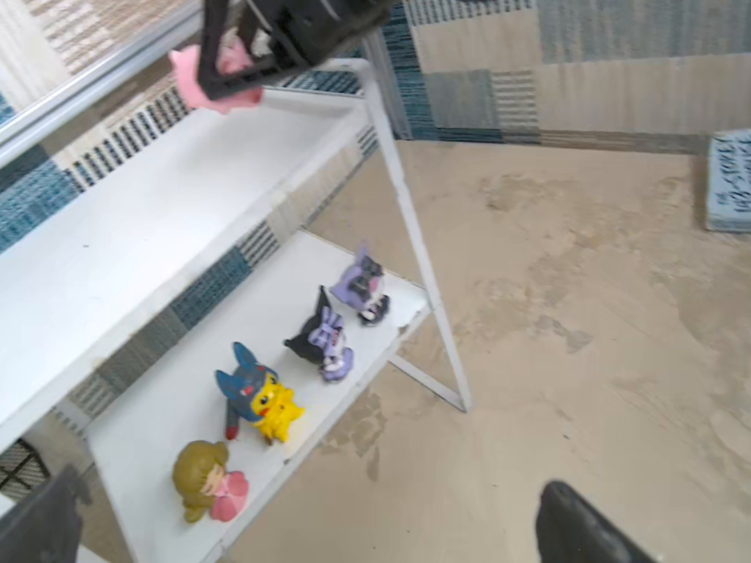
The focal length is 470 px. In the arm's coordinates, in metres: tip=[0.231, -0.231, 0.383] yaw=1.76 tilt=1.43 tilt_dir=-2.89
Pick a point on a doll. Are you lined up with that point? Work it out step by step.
Doll: pixel (211, 487)
Where the gripper would land if lowered vertically: below the image
Error right in the image ≈ -0.141 m
Error up in the image ≈ 0.120 m
Image right, in the arm's axes = (cos(yaw), sin(yaw)) = (cos(1.76), sin(1.76)) = (-0.188, 0.982)
Image up, in the arm's axes = (-sin(yaw), cos(yaw)) = (-0.982, -0.188)
Move = error right * image right + error up * image up = -0.141 * (-0.188, 0.982) + 0.120 * (-0.982, -0.188) = (-0.091, -0.161) m
Goal = tip + move = (0.231, -0.231) + (-0.091, -0.161) = (0.140, -0.392) m
Length of the move = sqrt((-0.091)^2 + (-0.161)^2) = 0.185 m
Lined up (within 0.02 m)? 0.185 >= 0.02, so no
